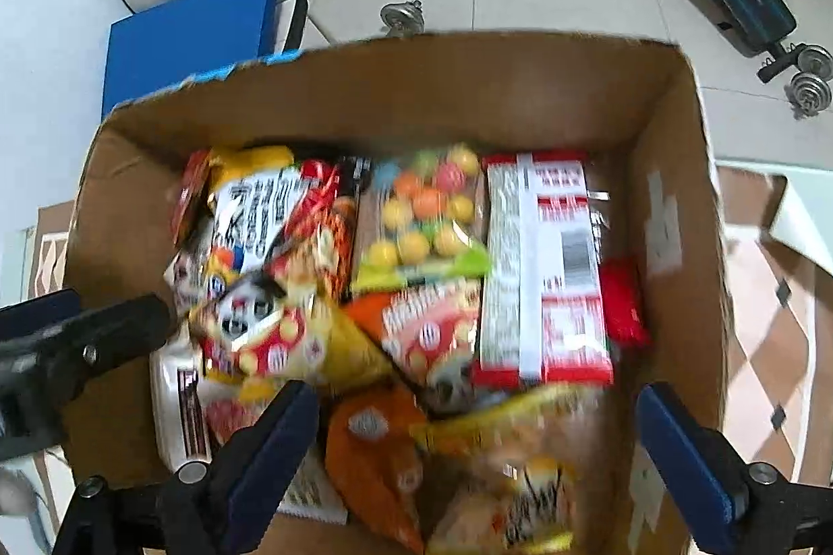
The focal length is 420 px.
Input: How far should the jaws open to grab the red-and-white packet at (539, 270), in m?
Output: I'd say 0.052 m.
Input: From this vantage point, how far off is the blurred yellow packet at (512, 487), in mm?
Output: It's about 163 mm away.
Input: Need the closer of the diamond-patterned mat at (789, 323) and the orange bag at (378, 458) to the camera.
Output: Going with the orange bag.
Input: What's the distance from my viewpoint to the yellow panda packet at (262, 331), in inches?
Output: About 7.1 in from the camera.
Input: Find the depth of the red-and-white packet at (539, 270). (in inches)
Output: It's about 7.8 in away.
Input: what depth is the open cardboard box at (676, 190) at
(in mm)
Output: Looks like 159 mm.
